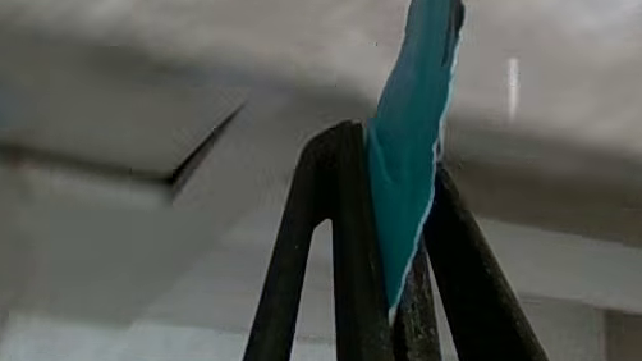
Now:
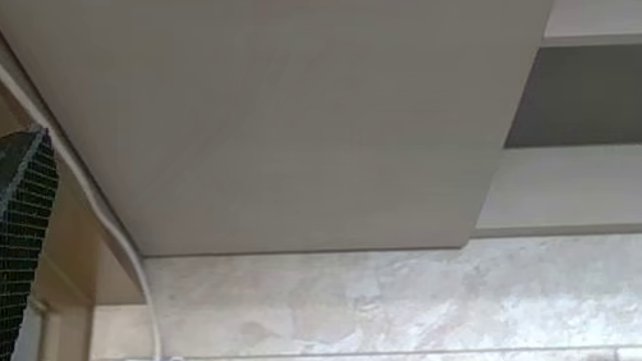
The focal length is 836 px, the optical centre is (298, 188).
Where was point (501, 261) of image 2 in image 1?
[157, 345]
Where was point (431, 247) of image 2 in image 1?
[94, 321]
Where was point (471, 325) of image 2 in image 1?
out of view
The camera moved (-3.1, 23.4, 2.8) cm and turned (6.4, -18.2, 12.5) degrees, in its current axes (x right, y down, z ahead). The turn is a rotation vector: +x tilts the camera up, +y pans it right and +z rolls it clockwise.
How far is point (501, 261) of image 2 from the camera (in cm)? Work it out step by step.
Match in image 1: (157, 345)
Lens distortion: small
With the camera's turn undone = (157, 345) rotated by (-6.4, 18.2, -12.5) degrees = (472, 443)
Disparity in y = 443 - 261 = 182 px
Pixels from centre = 443 - 188 = 255 px
Depth = (focal length * move down - pixels from centre * move ahead) / disparity = (836 * 23.4 - 255 * 2.8) / 182 = (19562.4 - 714) / 182 = 18848.4 / 182 = 103.6 cm
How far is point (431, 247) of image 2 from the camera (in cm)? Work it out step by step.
Match in image 1: (94, 321)
Lens distortion: small
With the camera's turn undone = (94, 321) rotated by (-6.4, 18.2, -12.5) degrees = (404, 428)
Disparity in y = 428 - 247 = 181 px
Pixels from centre = 428 - 188 = 240 px
Depth = (focal length * move down - pixels from centre * move ahead) / disparity = (836 * 23.4 - 240 * 2.8) / 181 = (19562.4 - 672) / 181 = 18890.4 / 181 = 104.4 cm
